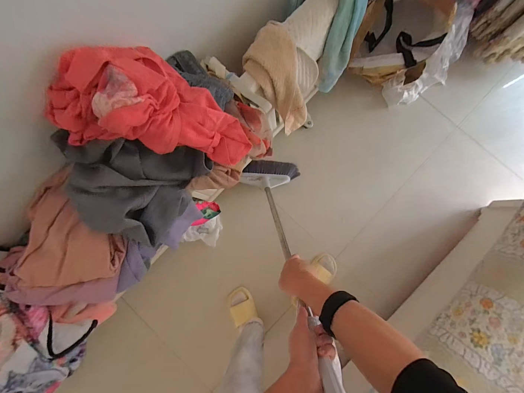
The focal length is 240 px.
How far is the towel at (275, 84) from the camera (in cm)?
69.8
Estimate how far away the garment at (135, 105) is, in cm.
45.7
